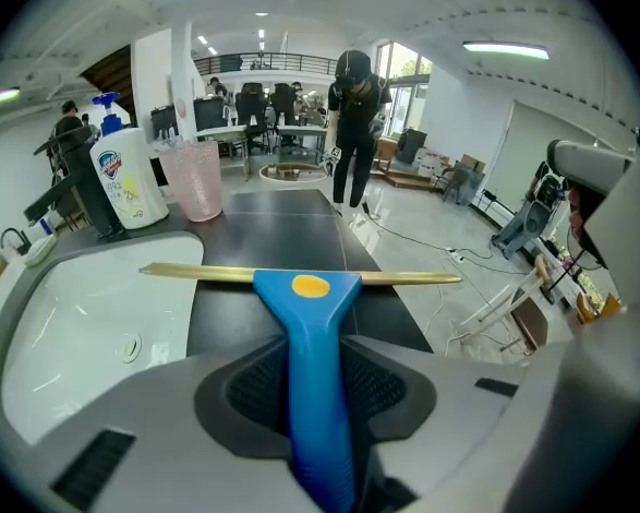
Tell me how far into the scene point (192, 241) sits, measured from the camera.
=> 0.6 feet
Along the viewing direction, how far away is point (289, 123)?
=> 7.6 feet
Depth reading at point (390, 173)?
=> 10.3 feet
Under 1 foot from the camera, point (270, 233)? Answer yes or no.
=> Yes
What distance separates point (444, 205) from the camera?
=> 9.0 feet
